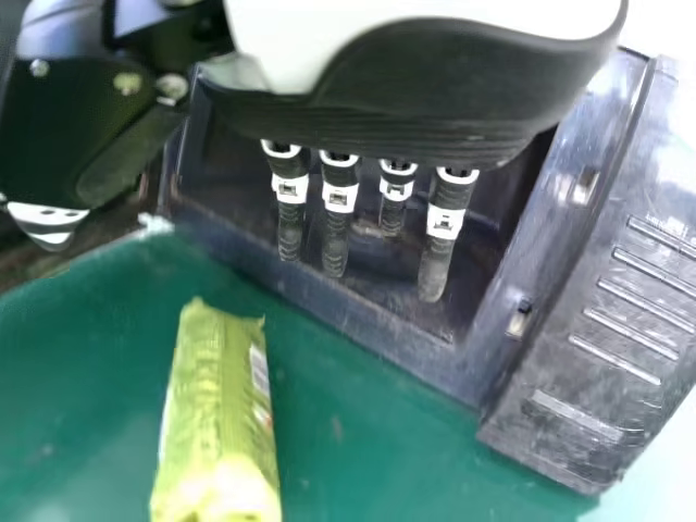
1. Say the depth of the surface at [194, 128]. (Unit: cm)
From the lens, the surface at [194, 128] is about 34.9cm away.
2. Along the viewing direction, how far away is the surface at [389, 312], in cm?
From the viewpoint of this photo, the surface at [389, 312] is 28.5cm away.
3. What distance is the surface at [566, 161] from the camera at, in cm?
In camera coordinates, the surface at [566, 161] has a depth of 20.2cm.
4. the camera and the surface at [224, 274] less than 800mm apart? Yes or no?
yes
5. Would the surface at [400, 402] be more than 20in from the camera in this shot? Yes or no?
no
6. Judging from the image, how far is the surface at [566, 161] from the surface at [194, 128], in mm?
The actual distance between the surface at [566, 161] and the surface at [194, 128] is close to 317mm.
